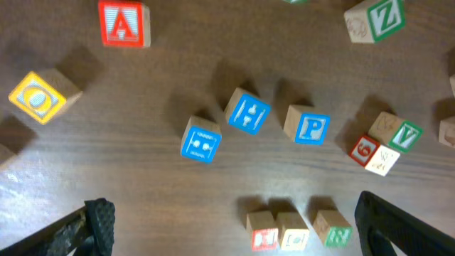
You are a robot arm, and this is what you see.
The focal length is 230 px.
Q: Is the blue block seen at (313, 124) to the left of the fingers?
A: no
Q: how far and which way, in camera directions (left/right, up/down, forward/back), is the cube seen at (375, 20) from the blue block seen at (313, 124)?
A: 4.1 cm to the right, 8.7 cm up, 2.8 cm back
